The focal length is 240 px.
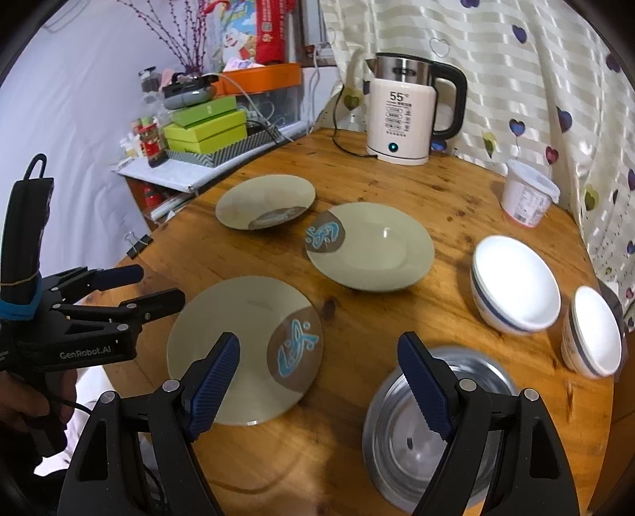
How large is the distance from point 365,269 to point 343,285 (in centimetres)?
3.1

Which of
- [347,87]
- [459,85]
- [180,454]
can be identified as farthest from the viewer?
[347,87]

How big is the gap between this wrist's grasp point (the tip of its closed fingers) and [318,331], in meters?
0.079

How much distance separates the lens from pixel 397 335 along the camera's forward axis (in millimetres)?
214

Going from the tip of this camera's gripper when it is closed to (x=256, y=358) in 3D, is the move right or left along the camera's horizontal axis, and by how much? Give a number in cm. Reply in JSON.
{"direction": "left", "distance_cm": 5.5}

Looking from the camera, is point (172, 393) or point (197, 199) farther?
point (197, 199)

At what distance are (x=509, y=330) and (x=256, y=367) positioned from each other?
227 millimetres

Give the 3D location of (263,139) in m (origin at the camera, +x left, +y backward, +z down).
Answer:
(0.142, -0.573, -0.344)

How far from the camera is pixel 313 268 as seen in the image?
0.274 m

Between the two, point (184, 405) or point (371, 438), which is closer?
point (184, 405)

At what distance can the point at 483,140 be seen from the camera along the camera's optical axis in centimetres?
44.8

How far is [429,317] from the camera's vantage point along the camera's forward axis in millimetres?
223

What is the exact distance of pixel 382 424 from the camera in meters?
0.136

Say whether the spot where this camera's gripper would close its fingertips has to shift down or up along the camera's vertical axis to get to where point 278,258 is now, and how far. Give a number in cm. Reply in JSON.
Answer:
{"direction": "up", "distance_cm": 4.9}

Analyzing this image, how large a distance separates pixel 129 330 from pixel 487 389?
24.9 centimetres

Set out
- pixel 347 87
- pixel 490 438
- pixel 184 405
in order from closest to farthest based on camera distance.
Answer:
pixel 184 405, pixel 490 438, pixel 347 87

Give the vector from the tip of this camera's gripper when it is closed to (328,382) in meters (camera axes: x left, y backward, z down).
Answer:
(-0.009, -0.060, 0.058)

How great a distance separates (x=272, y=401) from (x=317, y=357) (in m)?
0.052

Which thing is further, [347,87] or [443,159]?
[347,87]

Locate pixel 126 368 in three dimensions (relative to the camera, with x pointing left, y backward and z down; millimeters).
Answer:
(210, -191, 110)

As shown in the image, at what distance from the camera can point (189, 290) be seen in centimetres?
26.2

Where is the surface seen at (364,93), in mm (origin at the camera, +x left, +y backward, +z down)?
(-127, -527, -478)

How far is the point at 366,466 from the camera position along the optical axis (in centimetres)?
11.1

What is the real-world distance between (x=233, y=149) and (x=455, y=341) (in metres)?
0.583

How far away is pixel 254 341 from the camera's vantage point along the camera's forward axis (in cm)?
21.3

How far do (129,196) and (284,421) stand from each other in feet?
3.915

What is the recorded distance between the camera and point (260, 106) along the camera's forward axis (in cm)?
58.5
